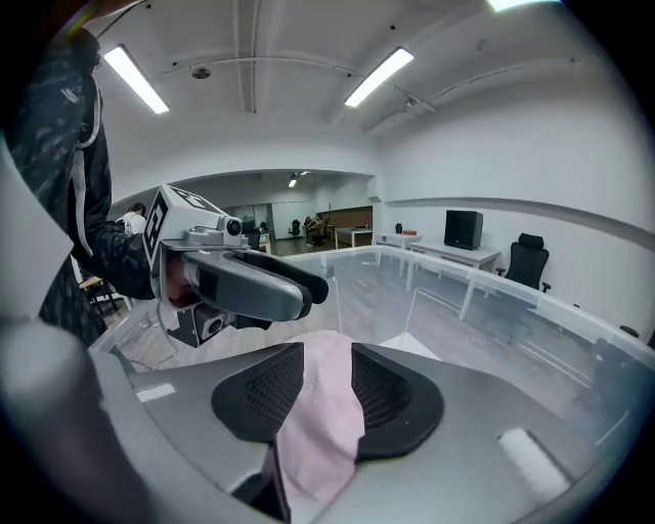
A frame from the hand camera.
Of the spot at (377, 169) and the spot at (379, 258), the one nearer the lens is the spot at (379, 258).
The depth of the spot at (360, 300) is 0.35 m.
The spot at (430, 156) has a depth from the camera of 2.09 m.
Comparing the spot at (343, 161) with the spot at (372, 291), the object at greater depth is the spot at (343, 161).
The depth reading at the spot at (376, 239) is 3.23 m.
